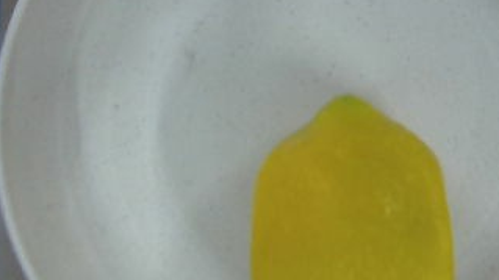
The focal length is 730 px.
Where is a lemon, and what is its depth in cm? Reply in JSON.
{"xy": [351, 262], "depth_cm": 17.9}
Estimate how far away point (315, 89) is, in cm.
23.0
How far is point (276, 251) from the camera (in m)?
0.19
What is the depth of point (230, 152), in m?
0.23
